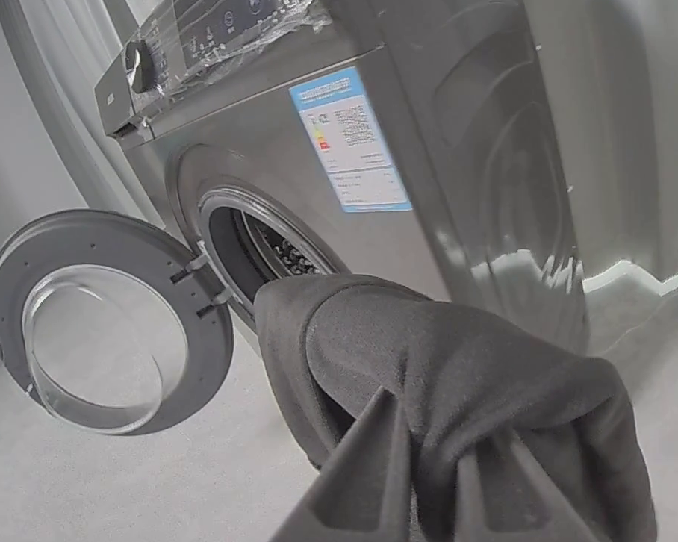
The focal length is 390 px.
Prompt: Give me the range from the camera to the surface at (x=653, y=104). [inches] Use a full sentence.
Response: Along the camera's viewing axis, the surface at (x=653, y=104) is 19.3 in out.

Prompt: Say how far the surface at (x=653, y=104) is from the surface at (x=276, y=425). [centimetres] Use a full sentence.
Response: The surface at (x=653, y=104) and the surface at (x=276, y=425) are 110.6 cm apart.

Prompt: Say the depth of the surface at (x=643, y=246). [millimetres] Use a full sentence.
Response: The surface at (x=643, y=246) lies at roughly 725 mm from the camera.

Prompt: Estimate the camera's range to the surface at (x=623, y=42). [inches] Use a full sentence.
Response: The distance between the lens and the surface at (x=623, y=42) is 18.6 in.

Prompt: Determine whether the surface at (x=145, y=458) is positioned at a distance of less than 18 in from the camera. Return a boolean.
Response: False

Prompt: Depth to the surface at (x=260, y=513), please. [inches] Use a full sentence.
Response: The surface at (x=260, y=513) appears at a camera distance of 32.3 in.

